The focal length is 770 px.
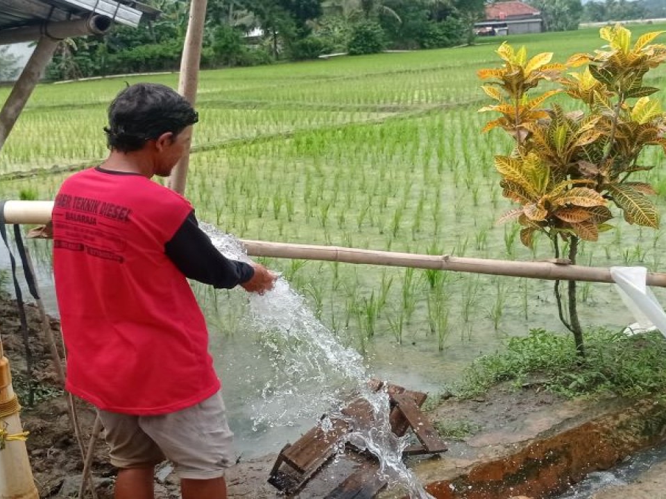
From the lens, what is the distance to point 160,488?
93.9 inches

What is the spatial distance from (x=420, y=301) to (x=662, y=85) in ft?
30.6

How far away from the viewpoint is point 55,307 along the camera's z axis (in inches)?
173

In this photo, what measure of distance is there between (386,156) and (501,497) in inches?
208

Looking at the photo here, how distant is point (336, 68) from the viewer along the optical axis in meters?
21.3

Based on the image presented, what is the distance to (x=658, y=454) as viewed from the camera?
254 cm

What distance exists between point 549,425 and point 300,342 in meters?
1.40

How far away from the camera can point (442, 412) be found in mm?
2681

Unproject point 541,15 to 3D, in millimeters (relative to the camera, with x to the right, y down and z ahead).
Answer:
(13132, -14753, 48028)

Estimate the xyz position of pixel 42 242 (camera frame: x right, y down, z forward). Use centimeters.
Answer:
(-209, -5, 565)

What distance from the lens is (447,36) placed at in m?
32.6

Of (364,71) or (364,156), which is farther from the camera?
(364,71)

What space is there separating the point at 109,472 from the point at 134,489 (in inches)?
25.9

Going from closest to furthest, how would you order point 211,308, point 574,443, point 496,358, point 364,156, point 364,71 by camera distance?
1. point 574,443
2. point 496,358
3. point 211,308
4. point 364,156
5. point 364,71

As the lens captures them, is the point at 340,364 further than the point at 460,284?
No

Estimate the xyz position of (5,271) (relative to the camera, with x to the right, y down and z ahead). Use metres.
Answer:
(-1.80, 0.12, 4.31)

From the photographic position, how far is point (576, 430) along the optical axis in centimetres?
247

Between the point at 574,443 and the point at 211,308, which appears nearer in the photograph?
the point at 574,443

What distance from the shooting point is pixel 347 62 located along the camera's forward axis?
24081 mm

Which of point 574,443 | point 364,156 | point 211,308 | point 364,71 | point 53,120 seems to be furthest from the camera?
point 364,71

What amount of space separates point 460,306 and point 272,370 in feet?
3.46

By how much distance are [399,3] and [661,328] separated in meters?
31.4

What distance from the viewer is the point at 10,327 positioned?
3817mm
